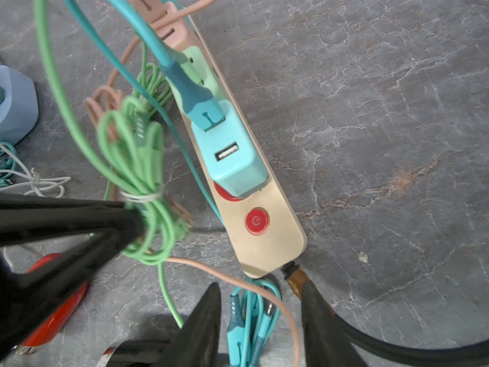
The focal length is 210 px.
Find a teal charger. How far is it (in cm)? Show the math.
Pixel: (233, 161)
Endpoints: (204, 163), (251, 139)
Span in the image = √((251 - 204)² + (163 - 139)²) = 53 px
Physical span ≈ 2.4 cm
Depth = focal length · physical span / span in the image = 210 · 2.4 / 53 = 9.5 cm
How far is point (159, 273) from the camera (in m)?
0.178
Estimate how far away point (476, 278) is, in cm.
12.5
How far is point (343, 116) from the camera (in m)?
0.169
